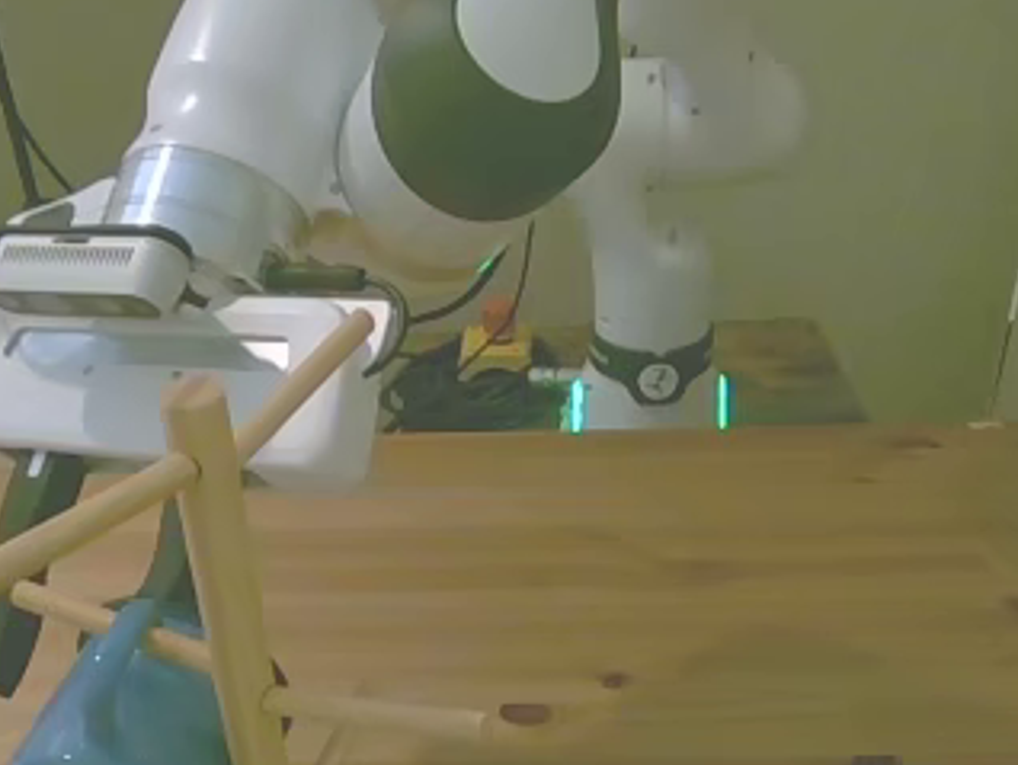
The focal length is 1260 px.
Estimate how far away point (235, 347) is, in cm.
49.9
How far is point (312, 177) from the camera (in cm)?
54.9
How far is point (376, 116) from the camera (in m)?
0.560
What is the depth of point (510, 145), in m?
0.507
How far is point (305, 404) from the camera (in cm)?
47.3
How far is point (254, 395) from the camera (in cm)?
48.3
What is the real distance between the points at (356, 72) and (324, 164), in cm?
5.0
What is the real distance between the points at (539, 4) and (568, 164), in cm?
7.7
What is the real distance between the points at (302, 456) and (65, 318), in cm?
14.3
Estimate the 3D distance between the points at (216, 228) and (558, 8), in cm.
17.7
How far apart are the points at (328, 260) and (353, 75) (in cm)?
8.5
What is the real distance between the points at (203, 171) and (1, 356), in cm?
12.0
